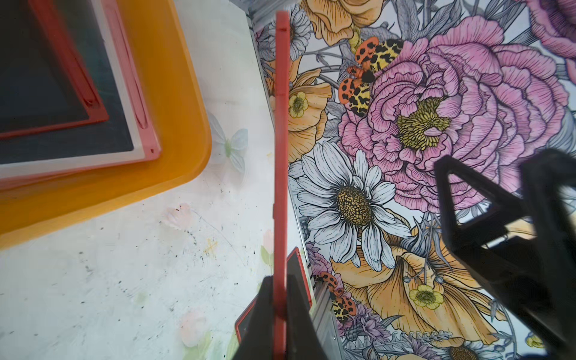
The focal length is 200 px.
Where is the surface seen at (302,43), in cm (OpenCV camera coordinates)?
(5.2, -31.0, 51.3)

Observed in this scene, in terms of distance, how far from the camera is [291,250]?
1.535 ft

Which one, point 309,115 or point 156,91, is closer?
point 156,91

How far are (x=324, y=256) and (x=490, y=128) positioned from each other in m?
0.461

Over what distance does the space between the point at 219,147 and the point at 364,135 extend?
339 mm

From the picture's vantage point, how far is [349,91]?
481mm

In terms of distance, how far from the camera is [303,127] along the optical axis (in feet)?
1.820

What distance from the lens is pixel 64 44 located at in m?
0.176

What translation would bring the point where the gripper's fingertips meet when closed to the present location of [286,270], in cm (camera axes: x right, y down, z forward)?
(0.1, -1.5, -1.5)

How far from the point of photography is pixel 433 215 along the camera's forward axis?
445mm

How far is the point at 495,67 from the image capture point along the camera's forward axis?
356 mm

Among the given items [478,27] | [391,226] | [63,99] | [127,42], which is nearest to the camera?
[63,99]

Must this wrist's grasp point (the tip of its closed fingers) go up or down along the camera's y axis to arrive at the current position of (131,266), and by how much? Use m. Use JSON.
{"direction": "down", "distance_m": 0.041}

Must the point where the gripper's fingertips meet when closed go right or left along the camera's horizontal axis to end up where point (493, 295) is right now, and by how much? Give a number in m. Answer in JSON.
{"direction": "right", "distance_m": 0.151}

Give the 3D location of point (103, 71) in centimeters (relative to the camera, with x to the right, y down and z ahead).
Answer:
(-17.6, -9.5, 20.0)

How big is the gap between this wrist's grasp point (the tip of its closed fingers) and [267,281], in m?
0.011

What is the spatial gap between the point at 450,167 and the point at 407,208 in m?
0.330

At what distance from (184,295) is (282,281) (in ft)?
0.768

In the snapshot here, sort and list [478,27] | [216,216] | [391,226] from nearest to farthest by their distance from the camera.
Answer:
[216,216] < [478,27] < [391,226]

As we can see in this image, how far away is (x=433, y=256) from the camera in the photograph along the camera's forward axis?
46.1 centimetres

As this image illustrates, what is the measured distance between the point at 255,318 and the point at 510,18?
55.7cm

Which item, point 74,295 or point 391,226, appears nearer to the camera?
point 74,295

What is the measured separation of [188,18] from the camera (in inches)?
12.86

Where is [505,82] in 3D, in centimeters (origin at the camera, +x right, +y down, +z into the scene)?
(39.4, -15.1, 35.4)

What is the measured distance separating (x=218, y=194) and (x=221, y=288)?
0.427ft

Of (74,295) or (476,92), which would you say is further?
(476,92)

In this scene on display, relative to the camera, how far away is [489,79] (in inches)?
14.28
